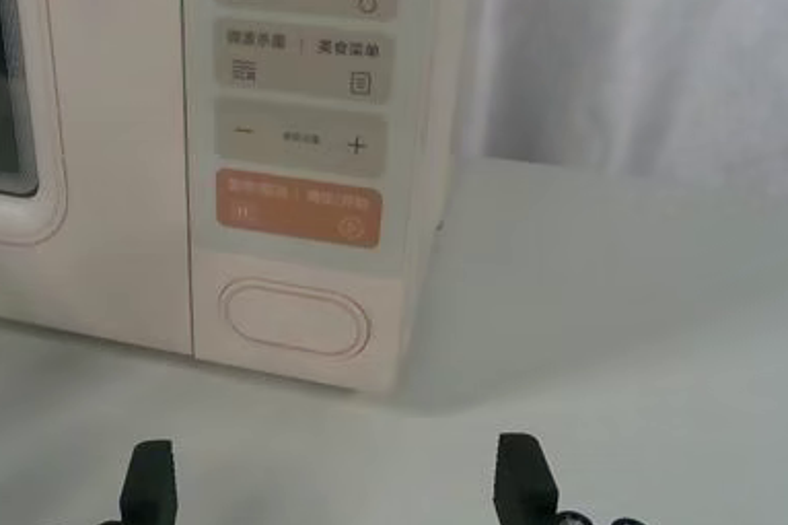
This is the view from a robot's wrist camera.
The length of the button at <297, 318> is what in cm?

about 5.7 centimeters

